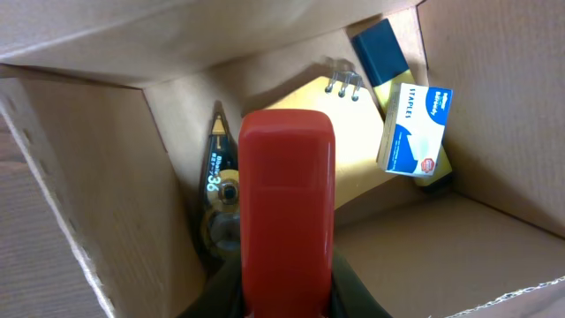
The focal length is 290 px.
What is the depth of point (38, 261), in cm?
19.2
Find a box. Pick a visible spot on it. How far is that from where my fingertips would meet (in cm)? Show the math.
Where the fingertips would meet: at (281, 260), depth ≈ 9.5 cm
Box: at (420, 102), depth ≈ 16.2 cm
Forward = object depth - fingertip depth = 16.2 - 9.5 = 6.7 cm
Right of the fingertips ≈ 7.8 cm
Down from the fingertips ≈ -6.6 cm
Distance = sqrt(forward^2 + right^2 + down^2) = sqrt(6.7^2 + 7.8^2 + (-6.6)^2) = 12.2 cm
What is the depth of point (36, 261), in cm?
19.2
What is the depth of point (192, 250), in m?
0.180
